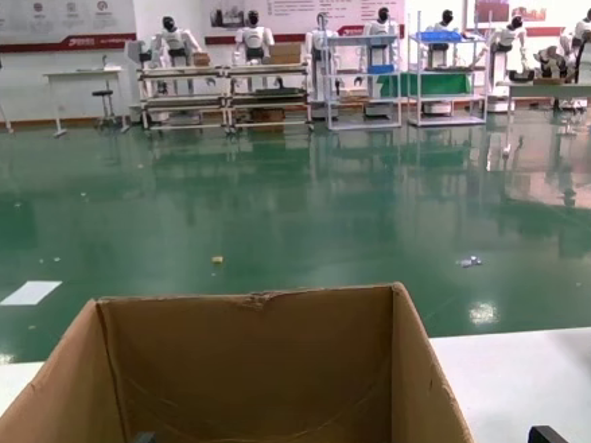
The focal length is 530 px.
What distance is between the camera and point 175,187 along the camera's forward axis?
443.9 cm

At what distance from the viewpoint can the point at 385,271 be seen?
273.0 centimetres

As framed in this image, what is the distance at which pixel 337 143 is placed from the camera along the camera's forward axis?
586.0 cm

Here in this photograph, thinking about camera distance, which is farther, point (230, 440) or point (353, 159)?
point (353, 159)

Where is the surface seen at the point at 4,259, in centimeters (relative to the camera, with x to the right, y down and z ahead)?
(-172.2, 22.4, 321.1)

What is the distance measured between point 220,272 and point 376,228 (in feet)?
3.48

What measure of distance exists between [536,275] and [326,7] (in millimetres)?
5383

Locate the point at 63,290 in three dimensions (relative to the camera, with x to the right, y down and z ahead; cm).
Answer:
(-119.1, 35.4, 278.0)

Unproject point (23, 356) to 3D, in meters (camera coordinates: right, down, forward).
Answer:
(-1.114, 0.553, 2.214)

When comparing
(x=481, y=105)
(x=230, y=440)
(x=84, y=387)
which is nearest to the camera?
(x=84, y=387)

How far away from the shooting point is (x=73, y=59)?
680.3 centimetres

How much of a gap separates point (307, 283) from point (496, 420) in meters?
2.20

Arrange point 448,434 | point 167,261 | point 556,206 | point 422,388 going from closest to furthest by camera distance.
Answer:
1. point 448,434
2. point 422,388
3. point 167,261
4. point 556,206

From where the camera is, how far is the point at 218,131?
22.107 feet

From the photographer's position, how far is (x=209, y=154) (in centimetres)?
556.6

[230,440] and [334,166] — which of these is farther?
[334,166]

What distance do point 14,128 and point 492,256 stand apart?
662.2 cm

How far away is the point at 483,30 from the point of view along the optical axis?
22.080ft

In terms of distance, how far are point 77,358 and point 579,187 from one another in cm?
411.8

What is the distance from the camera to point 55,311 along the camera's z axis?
2.56 meters

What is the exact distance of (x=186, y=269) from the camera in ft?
9.54

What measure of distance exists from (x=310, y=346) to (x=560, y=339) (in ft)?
1.14

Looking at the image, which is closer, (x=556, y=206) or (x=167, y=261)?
(x=167, y=261)
